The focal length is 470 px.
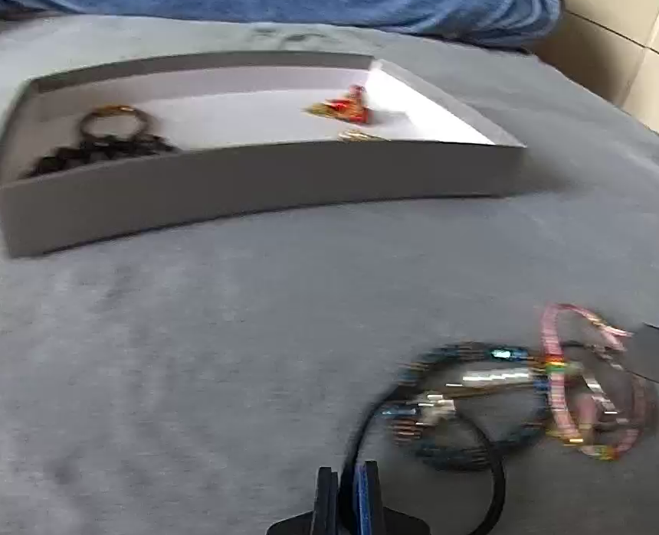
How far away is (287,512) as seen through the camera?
0.113m

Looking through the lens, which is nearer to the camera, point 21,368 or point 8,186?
point 21,368

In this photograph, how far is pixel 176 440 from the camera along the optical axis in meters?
0.124

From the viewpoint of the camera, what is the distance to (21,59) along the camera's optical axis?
1.487 ft

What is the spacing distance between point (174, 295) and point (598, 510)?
17.0cm

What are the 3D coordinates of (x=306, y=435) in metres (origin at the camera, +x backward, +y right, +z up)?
(-0.134, -0.007, -0.049)

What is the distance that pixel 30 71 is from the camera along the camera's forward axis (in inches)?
16.03

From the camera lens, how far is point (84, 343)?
147mm

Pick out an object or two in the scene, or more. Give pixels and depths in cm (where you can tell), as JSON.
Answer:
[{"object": "red ornament", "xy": [349, 101], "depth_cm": 33.8}, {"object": "blue beaded bracelet", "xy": [465, 350]}, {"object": "brown ring bracelet", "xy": [113, 112]}, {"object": "grey bed", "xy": [42, 396], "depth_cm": 12.7}, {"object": "shallow grey tray", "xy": [257, 197], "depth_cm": 21.6}, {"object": "black cord", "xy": [498, 497]}]

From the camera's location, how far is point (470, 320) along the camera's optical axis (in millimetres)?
190

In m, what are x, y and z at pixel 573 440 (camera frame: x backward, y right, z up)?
(-0.143, 0.087, -0.058)

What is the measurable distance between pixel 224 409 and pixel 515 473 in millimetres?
95

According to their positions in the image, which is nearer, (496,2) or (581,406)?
(581,406)

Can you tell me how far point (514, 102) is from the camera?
1.834ft

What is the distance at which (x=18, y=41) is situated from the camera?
0.540 metres

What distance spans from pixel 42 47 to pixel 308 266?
0.577 metres

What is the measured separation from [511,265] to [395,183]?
7.4 centimetres
